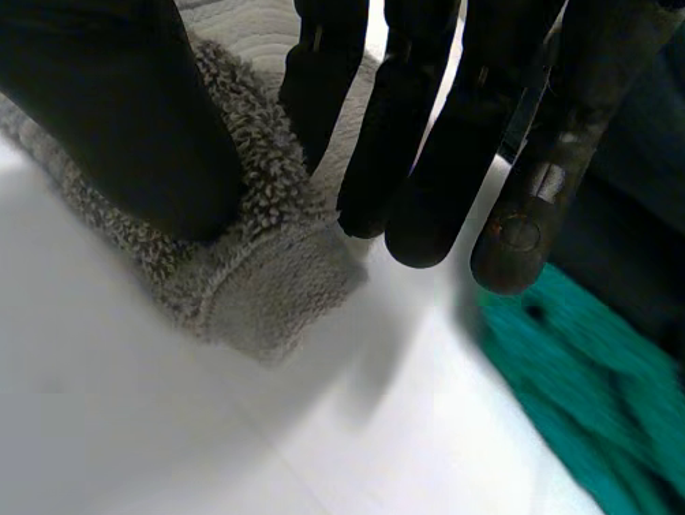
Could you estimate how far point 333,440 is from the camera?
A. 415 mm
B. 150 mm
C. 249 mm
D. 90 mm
B
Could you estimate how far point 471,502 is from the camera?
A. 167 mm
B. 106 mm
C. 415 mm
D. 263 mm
A
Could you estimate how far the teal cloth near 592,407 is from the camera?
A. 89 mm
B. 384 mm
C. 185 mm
C
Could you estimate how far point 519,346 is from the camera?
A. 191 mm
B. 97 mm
A
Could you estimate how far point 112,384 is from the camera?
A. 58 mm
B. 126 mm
B
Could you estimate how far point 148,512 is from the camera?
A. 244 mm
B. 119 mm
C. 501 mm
B
